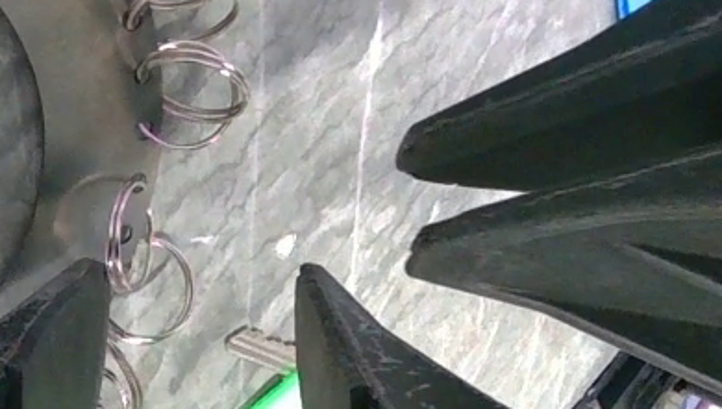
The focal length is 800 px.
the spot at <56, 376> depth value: 102 millimeters
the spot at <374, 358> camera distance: 98 millimeters
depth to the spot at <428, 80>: 233 millimeters
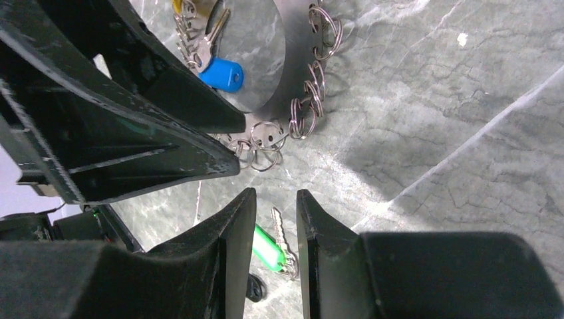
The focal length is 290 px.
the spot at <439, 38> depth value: 126 millimeters
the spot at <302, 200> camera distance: 121 millimeters
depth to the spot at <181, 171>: 156 millimeters
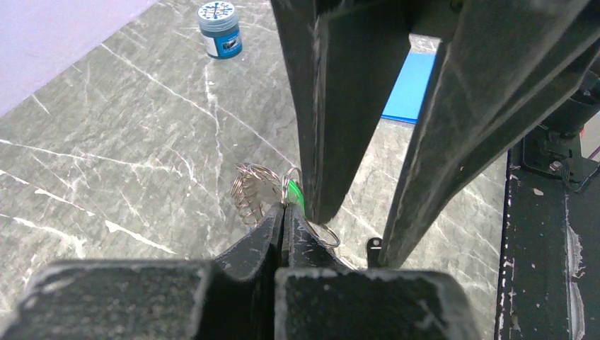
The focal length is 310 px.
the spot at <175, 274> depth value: 33 millimeters
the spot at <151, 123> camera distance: 449 millimeters
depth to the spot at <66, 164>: 408 millimeters
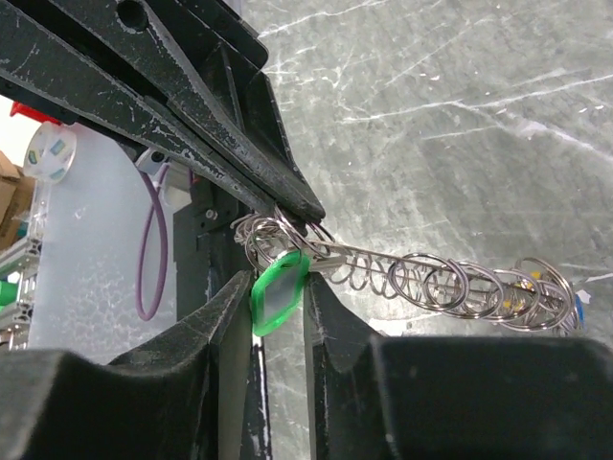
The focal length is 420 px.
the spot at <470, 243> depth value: 303 millimeters
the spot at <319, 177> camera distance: 403 millimeters
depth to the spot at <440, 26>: 368 millimeters
